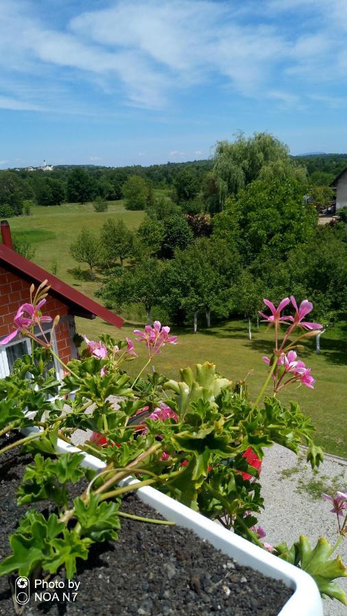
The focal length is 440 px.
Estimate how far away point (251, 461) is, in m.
5.20
